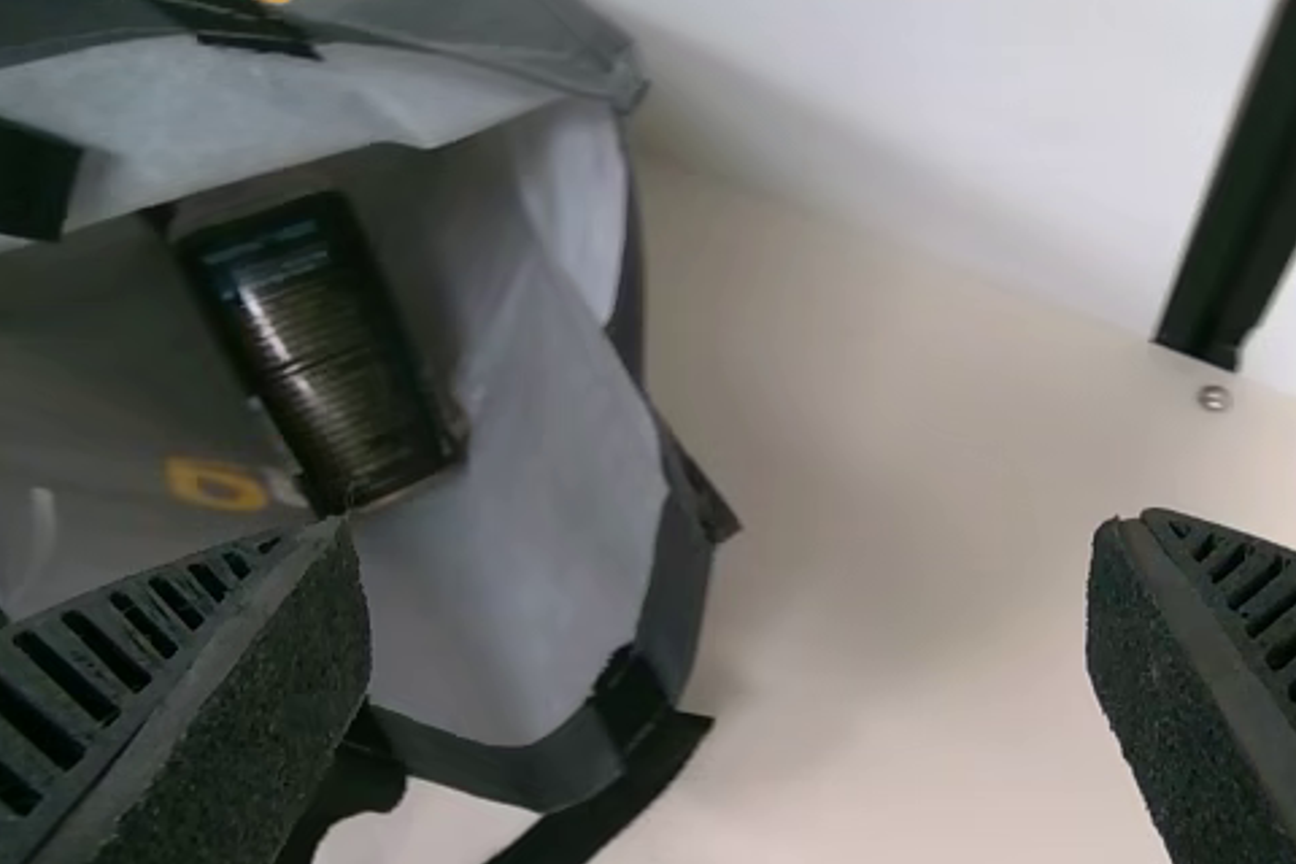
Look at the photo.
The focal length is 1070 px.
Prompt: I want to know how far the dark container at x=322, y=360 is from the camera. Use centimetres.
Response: It's about 39.4 centimetres away.

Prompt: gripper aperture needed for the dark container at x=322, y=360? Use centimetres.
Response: Maybe 6.0 centimetres.

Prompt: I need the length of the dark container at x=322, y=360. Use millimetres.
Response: It's 115 millimetres long.

